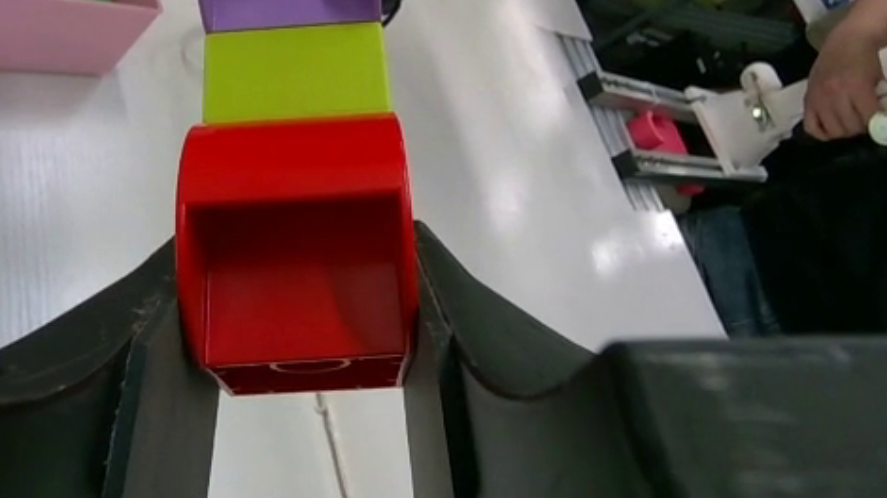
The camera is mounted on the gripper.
To put the red lego at pixel [293, 246] dead centre, is aiming the camera a bit more to the right the correct fix? No.
Would lifting the red lego at pixel [293, 246] straight up in the picture leave it on the left side of the image? Yes.
